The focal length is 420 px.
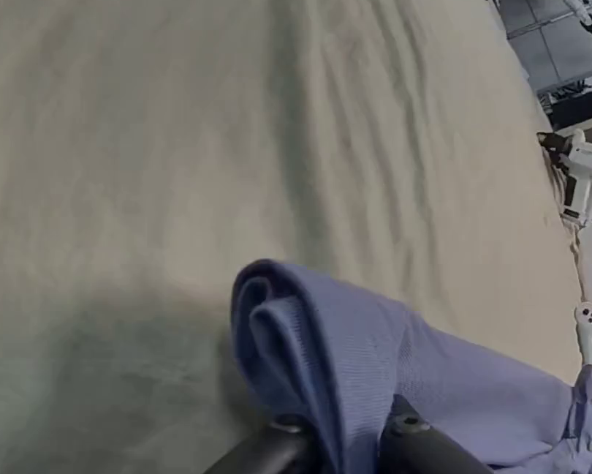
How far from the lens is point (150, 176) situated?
0.395 feet

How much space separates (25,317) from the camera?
87 mm

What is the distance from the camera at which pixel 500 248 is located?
376 mm

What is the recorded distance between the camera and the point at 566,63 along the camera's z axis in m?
2.499

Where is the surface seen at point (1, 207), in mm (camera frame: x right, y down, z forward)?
(-73, -6, 87)

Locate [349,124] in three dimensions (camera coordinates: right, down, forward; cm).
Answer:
(2.7, -5.9, 20.9)

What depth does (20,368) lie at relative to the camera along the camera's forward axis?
0.083 meters

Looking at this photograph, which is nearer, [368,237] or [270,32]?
[270,32]

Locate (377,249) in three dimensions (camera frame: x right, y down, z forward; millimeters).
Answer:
(40, 6, 202)

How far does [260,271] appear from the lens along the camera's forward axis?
0.111m

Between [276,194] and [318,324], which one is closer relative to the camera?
[318,324]

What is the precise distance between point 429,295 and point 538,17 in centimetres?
400.7

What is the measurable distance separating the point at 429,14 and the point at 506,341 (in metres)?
0.353

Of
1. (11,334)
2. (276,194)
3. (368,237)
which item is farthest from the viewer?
(368,237)

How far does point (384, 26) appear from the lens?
0.283 metres

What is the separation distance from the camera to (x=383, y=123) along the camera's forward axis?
0.239m

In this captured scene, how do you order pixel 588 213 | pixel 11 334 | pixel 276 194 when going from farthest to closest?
pixel 588 213
pixel 276 194
pixel 11 334

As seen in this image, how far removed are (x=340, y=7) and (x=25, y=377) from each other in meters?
0.251

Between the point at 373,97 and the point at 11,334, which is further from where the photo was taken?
the point at 373,97

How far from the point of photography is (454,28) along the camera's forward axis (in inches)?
18.59

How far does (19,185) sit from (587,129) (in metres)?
1.590

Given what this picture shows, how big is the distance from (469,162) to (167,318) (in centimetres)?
33.1

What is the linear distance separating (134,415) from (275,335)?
0.149ft
